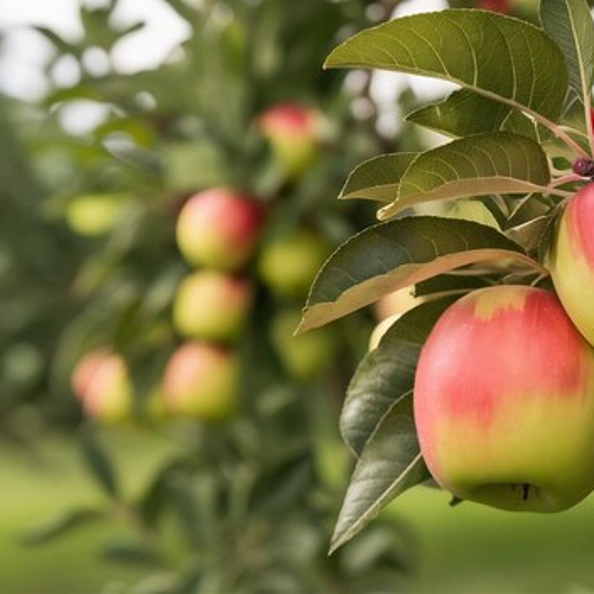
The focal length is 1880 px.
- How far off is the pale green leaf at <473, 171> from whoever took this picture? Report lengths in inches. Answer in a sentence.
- The z-distance from the camera to the pale green leaf at <473, 171> is 25.8 inches.
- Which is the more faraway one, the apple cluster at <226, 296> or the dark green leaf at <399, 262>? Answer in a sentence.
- Of the apple cluster at <226, 296> and the dark green leaf at <399, 262>, the one farther from the camera is the apple cluster.
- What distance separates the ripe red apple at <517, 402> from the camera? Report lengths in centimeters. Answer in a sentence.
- The ripe red apple at <517, 402> is at a depth of 67.0 centimeters.
